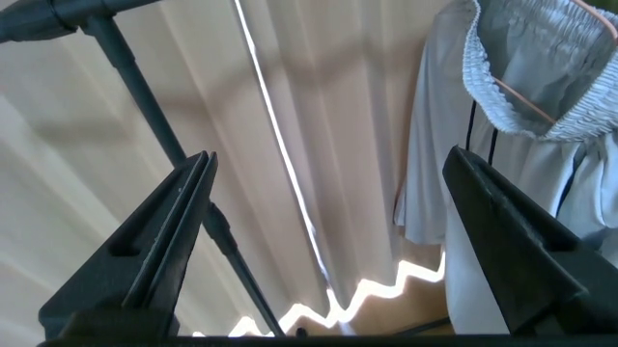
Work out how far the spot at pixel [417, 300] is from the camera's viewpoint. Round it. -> about 111 cm
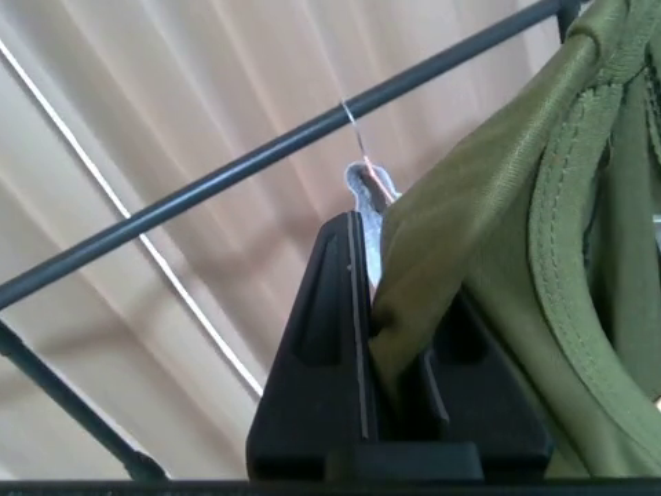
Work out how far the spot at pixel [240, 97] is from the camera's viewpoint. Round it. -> about 66 cm
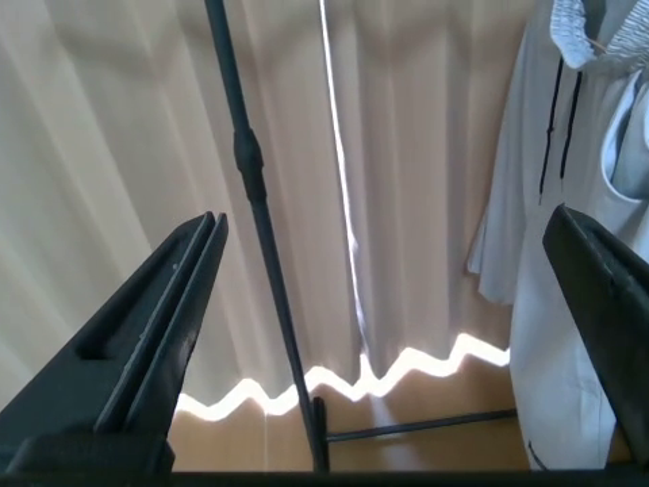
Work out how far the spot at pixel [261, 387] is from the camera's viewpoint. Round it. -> about 129 cm
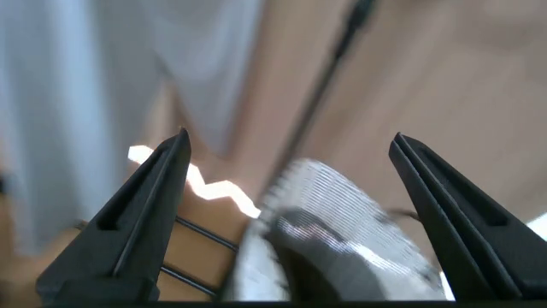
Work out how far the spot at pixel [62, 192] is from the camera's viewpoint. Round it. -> about 49 cm
